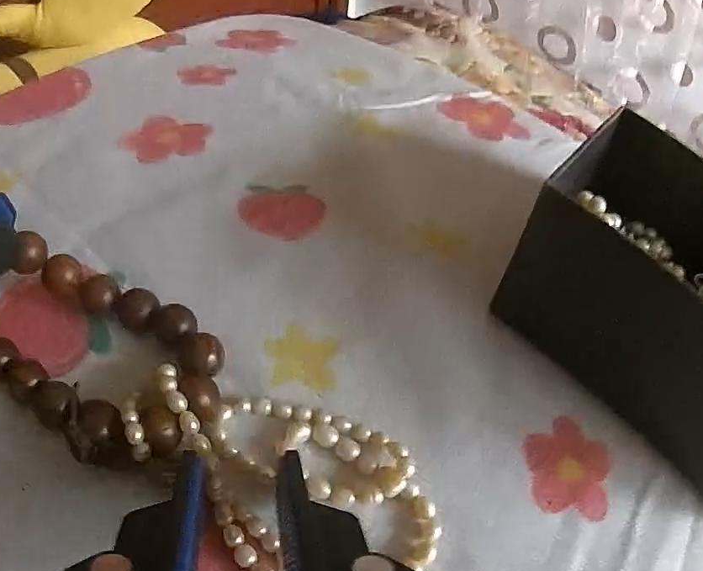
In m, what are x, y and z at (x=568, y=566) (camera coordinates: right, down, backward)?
(0.066, 0.076, -0.123)

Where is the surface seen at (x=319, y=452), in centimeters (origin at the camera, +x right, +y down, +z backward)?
(-0.8, 4.5, -13.5)

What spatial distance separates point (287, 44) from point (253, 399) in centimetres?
28.9

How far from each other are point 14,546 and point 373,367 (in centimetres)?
11.6

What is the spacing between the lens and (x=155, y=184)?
0.680ft

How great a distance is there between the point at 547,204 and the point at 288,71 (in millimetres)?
215

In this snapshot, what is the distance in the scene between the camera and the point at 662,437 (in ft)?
0.493

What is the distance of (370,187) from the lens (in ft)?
0.744

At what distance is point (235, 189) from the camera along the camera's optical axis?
21.1cm

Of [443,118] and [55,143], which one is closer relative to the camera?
[55,143]

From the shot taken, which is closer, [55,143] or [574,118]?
[55,143]

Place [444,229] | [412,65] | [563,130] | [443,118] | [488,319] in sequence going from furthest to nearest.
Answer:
[563,130], [412,65], [443,118], [444,229], [488,319]

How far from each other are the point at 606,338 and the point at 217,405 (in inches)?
4.80

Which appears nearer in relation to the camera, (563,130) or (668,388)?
(668,388)

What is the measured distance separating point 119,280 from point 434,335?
11.0cm

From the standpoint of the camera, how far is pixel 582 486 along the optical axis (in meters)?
0.142

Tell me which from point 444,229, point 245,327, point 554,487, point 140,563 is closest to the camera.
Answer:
point 140,563

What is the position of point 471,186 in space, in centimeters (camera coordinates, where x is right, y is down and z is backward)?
(5.8, -4.8, -24.2)

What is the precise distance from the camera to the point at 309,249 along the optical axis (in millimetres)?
192

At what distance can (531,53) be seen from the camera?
47.36 inches

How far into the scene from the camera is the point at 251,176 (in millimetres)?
220

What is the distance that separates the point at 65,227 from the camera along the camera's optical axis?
182 millimetres
